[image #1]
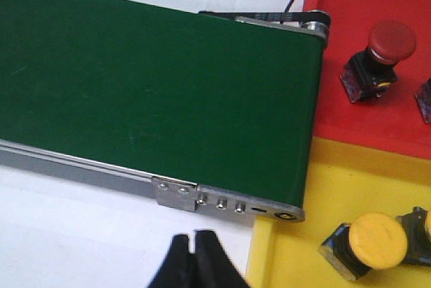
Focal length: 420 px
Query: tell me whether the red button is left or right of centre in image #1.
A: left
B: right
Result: B
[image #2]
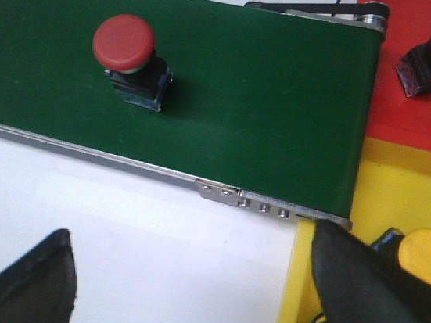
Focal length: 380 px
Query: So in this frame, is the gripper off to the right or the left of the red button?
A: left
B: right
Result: B
